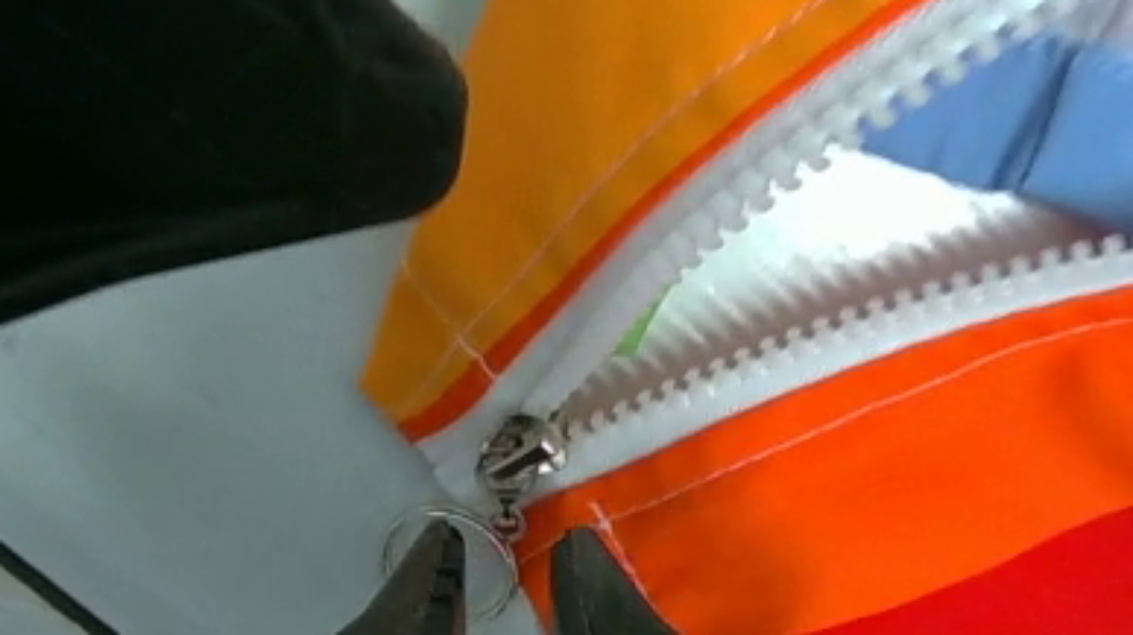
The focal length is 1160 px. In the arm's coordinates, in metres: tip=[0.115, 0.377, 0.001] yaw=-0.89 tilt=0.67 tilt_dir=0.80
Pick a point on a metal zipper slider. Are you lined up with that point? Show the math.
Metal zipper slider: pixel (522, 452)
Going straight down, the gripper lands at: (513, 529)
Error right in the image ≈ 0.002 m
Error up in the image ≈ 0.012 m
Image right, in the arm's axes = (cos(yaw), sin(yaw)) = (cos(-0.89), sin(-0.89)) = (0.629, -0.777)
Image up, in the arm's axes = (-sin(yaw), cos(yaw)) = (0.777, 0.629)
Move = error right · image right + error up · image up = 0.002 · (0.629, -0.777) + 0.012 · (0.777, 0.629) = (0.011, 0.006) m
New position = tip + move = (0.115, 0.377) + (0.011, 0.006) = (0.126, 0.383) m
Length of the move = √(0.011² + 0.006²) = 0.013 m
Lined up (within 0.02 m)? 0.013 < 0.02, so yes
